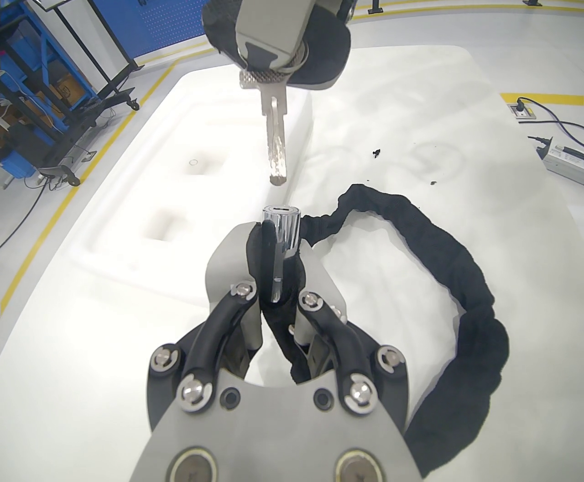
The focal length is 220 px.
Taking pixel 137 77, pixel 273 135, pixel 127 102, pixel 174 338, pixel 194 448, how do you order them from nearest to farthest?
pixel 194 448
pixel 273 135
pixel 174 338
pixel 127 102
pixel 137 77

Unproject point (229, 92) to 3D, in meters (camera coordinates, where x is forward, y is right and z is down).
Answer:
(0.323, -0.076, -0.230)

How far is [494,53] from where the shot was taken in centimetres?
133.3

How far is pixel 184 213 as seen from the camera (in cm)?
22.8

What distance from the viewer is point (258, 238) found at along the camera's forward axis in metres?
0.118

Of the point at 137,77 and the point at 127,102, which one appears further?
the point at 137,77

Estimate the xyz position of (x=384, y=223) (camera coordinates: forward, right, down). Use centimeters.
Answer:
(21.3, 10.3, -2.1)

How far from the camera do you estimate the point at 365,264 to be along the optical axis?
0.196 meters

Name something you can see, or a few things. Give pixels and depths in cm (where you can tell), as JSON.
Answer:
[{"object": "silver key", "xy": [275, 142], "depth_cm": 9.4}, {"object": "chrome cylinder", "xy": [281, 224], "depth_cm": 11.0}, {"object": "chain", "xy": [461, 283]}]

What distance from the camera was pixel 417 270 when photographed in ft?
0.605

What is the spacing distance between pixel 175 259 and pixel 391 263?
7.57 inches

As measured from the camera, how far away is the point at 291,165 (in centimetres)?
25.4

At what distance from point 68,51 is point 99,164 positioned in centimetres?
167.4

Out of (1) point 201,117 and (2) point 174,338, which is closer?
(2) point 174,338

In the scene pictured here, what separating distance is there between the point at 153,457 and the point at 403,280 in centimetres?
19.2

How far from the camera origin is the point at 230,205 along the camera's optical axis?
21.7 centimetres

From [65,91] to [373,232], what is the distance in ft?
11.096

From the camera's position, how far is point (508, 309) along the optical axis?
6.18 inches
